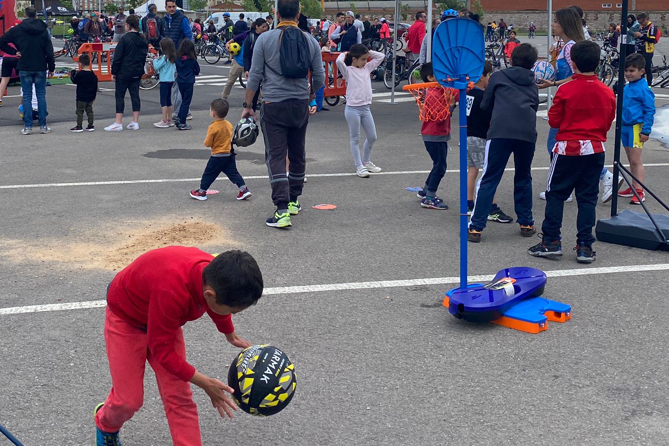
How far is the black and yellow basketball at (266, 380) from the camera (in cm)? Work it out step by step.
Opposite edges: (262, 344), (262, 415)
True size ≈ 26.1 cm
Size in the image = 415 − 344 = 71 px
Focal length ≈ 800 px
Distance from the camera = focal length × true size / size in the image = 800 × 26.1 / 71 = 294.1 cm
